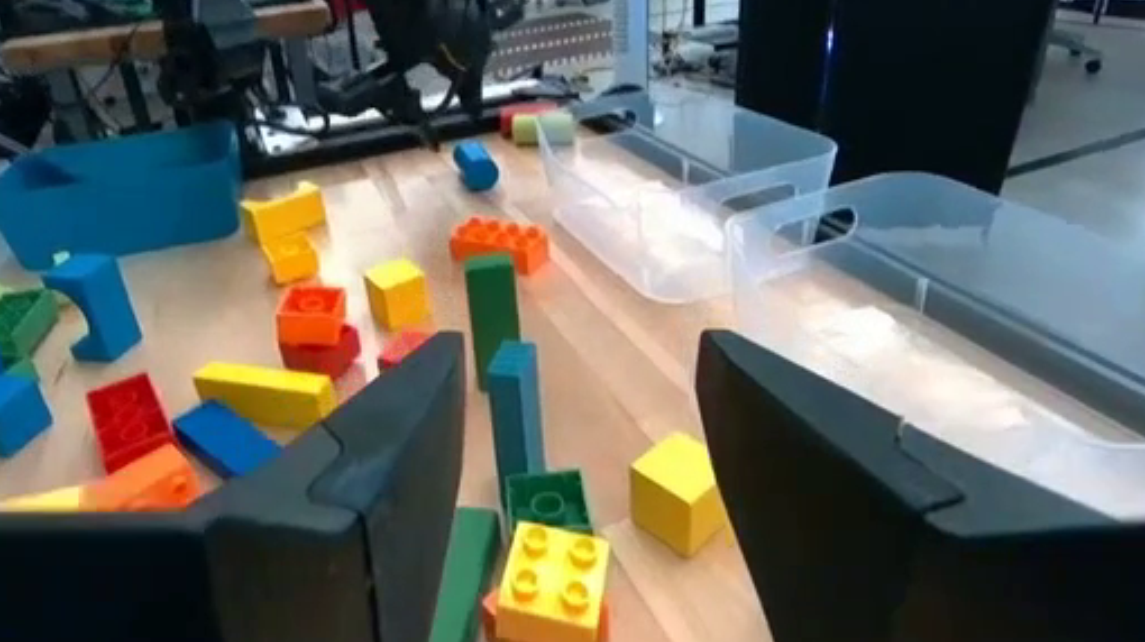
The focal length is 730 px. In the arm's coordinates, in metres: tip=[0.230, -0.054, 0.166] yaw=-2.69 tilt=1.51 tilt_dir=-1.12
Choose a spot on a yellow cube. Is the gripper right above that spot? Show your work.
Yellow cube: pixel (676, 488)
Going straight down, the gripper lands: below the picture
Gap right in the picture ≈ 0.041 m
Gap up in the picture ≈ 0.128 m
Picture right, in the arm's axes = (cos(yaw), sin(yaw)) = (cos(-2.69), sin(-2.69)) = (-0.900, -0.436)
Picture up, in the arm's axes = (-sin(yaw), cos(yaw)) = (0.436, -0.900)
Move = gap right × picture right + gap up × picture up = 0.041 × (-0.900, -0.436) + 0.128 × (0.436, -0.900) = (0.019, -0.133) m
Goal = tip + move = (0.230, -0.054) + (0.019, -0.133) = (0.249, -0.187) m
Length of the move = √(0.019² + (-0.133)²) = 0.134 m
Lined up (within 0.02 m)? 0.134 ≥ 0.02, so no
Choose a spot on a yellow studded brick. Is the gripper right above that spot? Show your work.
Yellow studded brick: pixel (551, 578)
Going straight down, the gripper lands: below the picture
Gap right in the picture ≈ -0.010 m
Gap up in the picture ≈ 0.080 m
Picture right, in the arm's axes = (cos(yaw), sin(yaw)) = (cos(-2.69), sin(-2.69)) = (-0.900, -0.436)
Picture up, in the arm's axes = (-sin(yaw), cos(yaw)) = (0.436, -0.900)
Move = gap right × picture right + gap up × picture up = -0.010 × (-0.900, -0.436) + 0.080 × (0.436, -0.900) = (0.044, -0.068) m
Goal = tip + move = (0.230, -0.054) + (0.044, -0.068) = (0.274, -0.122) m
Length of the move = √(0.044² + (-0.068)²) = 0.081 m
Lined up (within 0.02 m)? 0.081 ≥ 0.02, so no
